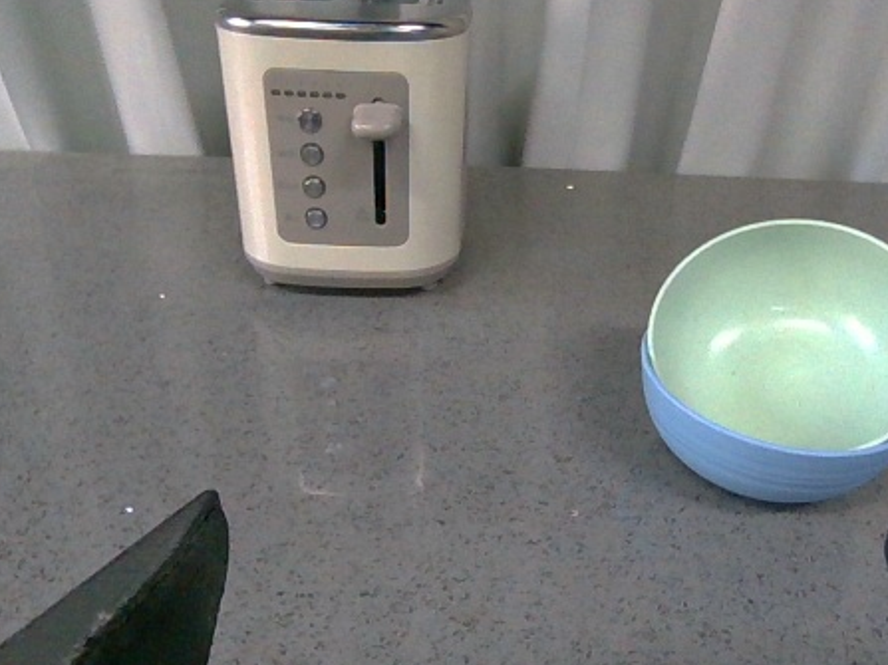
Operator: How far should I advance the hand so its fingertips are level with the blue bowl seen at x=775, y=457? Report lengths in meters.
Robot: 0.194 m.
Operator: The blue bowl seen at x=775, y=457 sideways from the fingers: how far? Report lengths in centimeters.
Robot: Roughly 12.0 cm right for the blue bowl seen at x=775, y=457.
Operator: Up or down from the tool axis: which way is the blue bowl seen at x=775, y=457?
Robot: To aim directly at the blue bowl seen at x=775, y=457, the end effector must shift, in its own frame, down.
